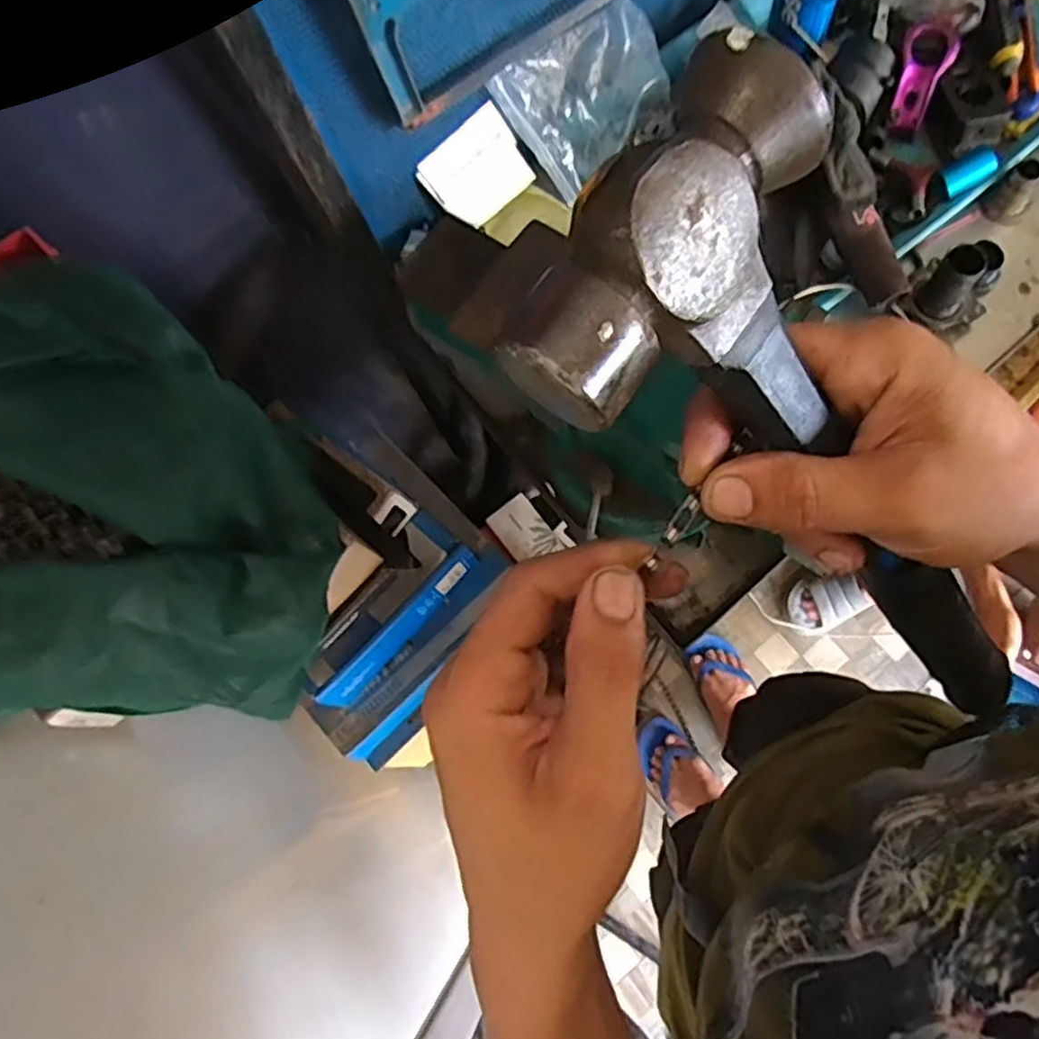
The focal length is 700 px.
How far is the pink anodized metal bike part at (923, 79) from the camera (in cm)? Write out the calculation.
Opposite edges: (946, 24), (890, 135)
True span ≈ 11.3 cm
Apparent span = √((946 - 890)² + (135 - 24)²) = 124 px
Depth = focal length × true span / apparent span = 700 × 11.3 / 124 = 63.8 cm
